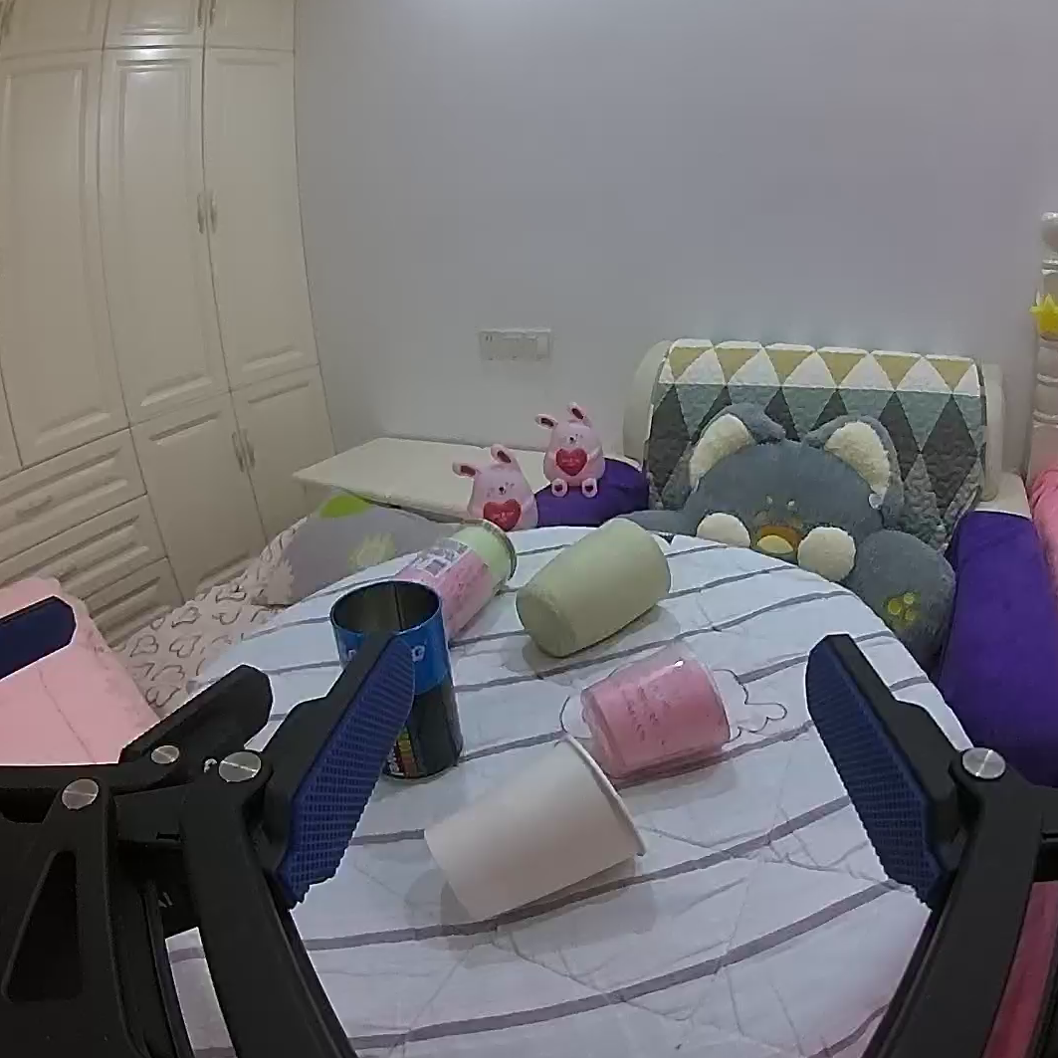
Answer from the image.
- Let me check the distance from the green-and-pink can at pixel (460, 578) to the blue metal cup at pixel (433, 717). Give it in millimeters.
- 149 mm.
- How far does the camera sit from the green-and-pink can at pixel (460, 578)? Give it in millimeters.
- 451 mm.
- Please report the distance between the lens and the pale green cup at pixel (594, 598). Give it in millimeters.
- 425 mm.
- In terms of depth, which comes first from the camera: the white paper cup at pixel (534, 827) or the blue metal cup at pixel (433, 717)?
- The white paper cup.
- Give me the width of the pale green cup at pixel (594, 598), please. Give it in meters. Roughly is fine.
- 0.07 m.
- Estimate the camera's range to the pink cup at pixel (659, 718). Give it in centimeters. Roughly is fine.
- 30 cm.
